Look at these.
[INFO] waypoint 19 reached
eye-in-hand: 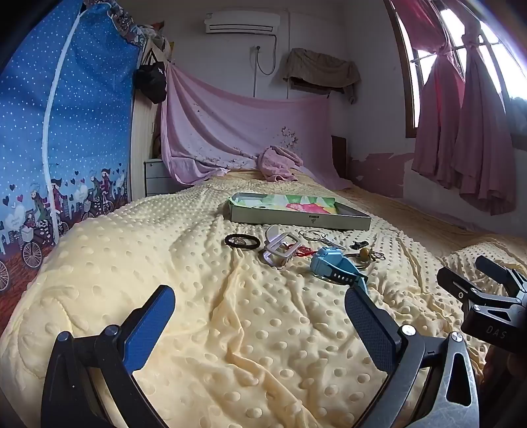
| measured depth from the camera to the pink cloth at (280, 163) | 145.5 cm |
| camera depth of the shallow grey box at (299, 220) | 43.8 cm |
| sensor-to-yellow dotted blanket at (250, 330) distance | 17.9 cm |
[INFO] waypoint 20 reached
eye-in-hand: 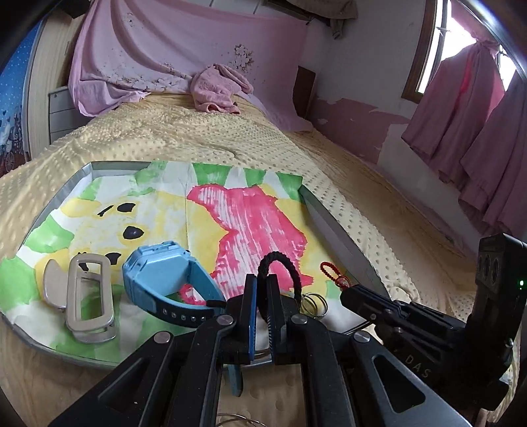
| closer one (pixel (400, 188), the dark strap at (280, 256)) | the dark strap at (280, 256) |
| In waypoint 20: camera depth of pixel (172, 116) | 60.0 cm |
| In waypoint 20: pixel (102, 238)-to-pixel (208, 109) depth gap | 59.4 cm |
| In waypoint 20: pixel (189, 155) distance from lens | 36.0 cm |
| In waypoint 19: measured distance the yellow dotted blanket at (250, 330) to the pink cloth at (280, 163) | 141.5 cm |
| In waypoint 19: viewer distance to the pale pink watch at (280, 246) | 31.1 cm |
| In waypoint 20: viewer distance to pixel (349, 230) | 31.5 cm |
